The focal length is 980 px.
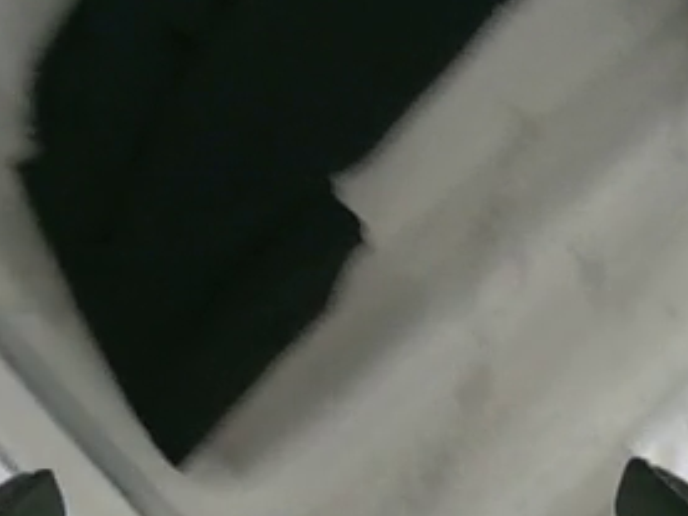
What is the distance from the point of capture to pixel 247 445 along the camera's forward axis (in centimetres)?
31.8

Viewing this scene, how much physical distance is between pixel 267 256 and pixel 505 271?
10.5 centimetres

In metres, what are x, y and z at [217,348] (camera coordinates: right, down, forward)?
(-0.039, 0.028, 0.295)

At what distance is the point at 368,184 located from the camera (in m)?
0.338

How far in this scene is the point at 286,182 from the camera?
293 millimetres

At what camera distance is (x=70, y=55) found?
284 mm

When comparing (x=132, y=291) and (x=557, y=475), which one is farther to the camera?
(x=557, y=475)

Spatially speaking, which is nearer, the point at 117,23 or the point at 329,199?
the point at 117,23

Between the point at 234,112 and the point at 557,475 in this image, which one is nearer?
the point at 234,112

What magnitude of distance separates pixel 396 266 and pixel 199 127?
3.62 inches

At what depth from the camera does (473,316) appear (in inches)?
13.85

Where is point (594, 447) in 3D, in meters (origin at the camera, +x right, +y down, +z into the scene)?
(0.097, 0.074, 0.371)

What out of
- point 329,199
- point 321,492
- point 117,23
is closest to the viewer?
point 117,23

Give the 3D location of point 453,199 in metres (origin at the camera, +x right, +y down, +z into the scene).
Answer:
(0.039, -0.020, 0.350)

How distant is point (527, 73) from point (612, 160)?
48 mm

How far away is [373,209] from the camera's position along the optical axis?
1.110ft

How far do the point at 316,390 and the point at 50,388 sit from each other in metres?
0.087

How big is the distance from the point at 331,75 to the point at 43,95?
8.4 centimetres

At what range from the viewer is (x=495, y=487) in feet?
1.160

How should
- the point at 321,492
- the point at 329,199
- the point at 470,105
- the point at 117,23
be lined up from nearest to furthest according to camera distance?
1. the point at 117,23
2. the point at 329,199
3. the point at 321,492
4. the point at 470,105

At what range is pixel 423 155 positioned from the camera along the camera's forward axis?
0.346 metres

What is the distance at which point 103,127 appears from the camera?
0.917ft

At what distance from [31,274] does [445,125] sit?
150 mm
